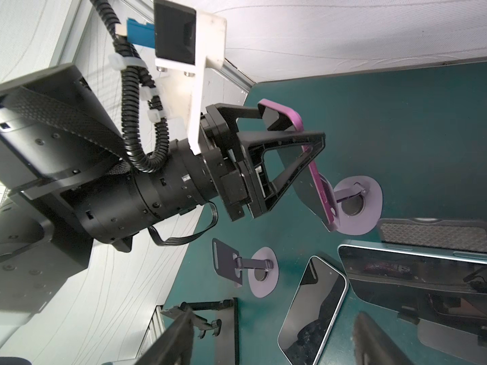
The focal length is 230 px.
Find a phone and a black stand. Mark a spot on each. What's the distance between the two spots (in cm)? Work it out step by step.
Phone: at (316, 305), depth ≈ 32.8 cm
Black stand: at (223, 325), depth ≈ 46.2 cm
Difference in the image plane ≈ 19.1 cm
Depth difference = 46.2 - 32.8 = 13.4 cm
Total distance = sqrt(difference in the image plane^2 + depth difference^2) = sqrt(19.1^2 + 13.4^2) = 23.3 cm
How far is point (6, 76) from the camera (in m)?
0.44
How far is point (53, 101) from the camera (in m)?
0.13
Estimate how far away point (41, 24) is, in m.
0.44
